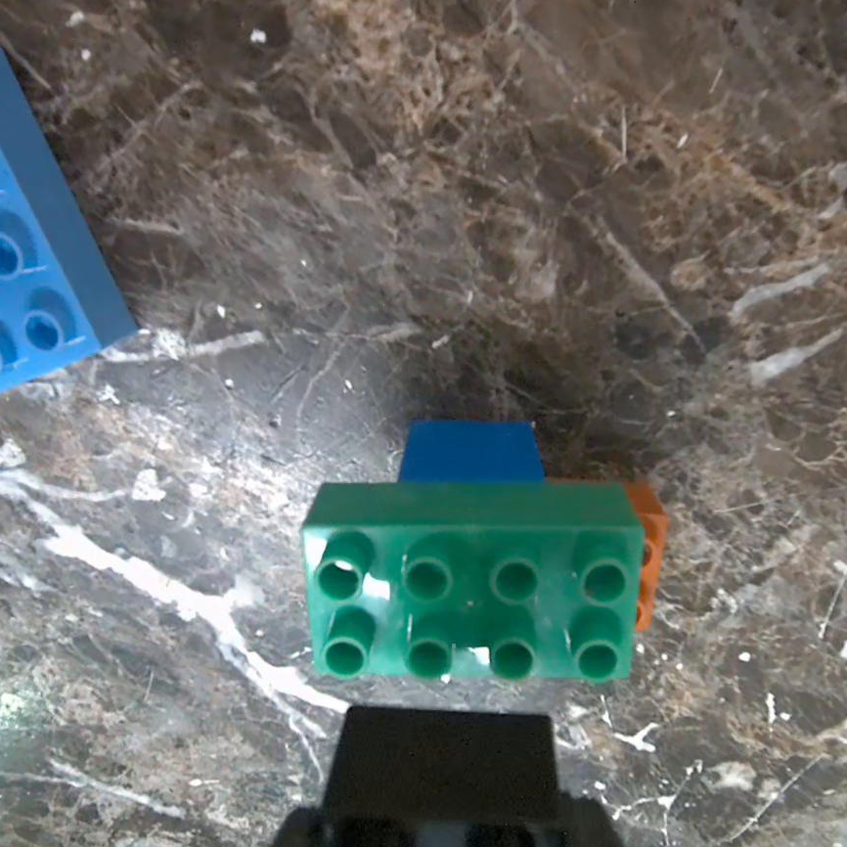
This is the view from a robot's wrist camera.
The estimated length of the green oblong brick @ (472,592) is 6cm.
Looking at the green oblong brick @ (472,592) and the dark blue brick @ (472,453), the camera sits closer to the green oblong brick.
The square black brick @ (440,766) has a depth from the camera of 9cm.
